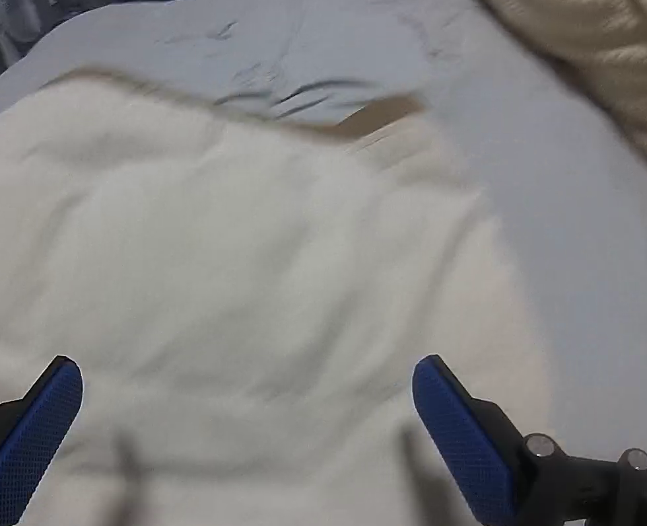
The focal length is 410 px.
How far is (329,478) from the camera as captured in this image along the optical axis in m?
0.167

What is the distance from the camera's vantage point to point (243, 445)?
0.176 meters

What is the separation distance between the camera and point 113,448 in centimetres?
16.8

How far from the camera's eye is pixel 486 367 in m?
0.191

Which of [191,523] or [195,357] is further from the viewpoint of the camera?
[195,357]

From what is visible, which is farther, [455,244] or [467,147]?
[467,147]

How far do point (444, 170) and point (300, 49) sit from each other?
33.9 cm

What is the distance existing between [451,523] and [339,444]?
0.224 ft

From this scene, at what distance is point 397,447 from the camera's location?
17.3cm

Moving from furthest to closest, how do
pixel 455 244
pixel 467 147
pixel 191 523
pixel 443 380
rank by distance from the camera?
pixel 467 147, pixel 455 244, pixel 191 523, pixel 443 380

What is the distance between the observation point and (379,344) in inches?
8.02

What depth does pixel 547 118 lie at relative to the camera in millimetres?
417

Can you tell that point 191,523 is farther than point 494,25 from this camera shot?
No

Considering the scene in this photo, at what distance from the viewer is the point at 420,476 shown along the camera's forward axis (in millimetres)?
165

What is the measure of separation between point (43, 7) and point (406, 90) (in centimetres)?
217.8

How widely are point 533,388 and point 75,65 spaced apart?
75.2cm

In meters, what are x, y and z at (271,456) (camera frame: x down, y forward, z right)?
(0.090, 0.173, -0.021)

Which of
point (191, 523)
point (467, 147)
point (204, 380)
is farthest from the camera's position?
point (467, 147)

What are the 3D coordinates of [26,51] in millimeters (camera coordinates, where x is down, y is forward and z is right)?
(-987, 1307, -1318)

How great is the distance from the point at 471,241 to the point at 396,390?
11.0 centimetres

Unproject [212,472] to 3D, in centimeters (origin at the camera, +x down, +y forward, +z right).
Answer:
(9.9, 16.7, -4.8)

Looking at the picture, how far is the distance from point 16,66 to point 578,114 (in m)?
1.004

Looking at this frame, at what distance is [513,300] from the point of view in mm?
218
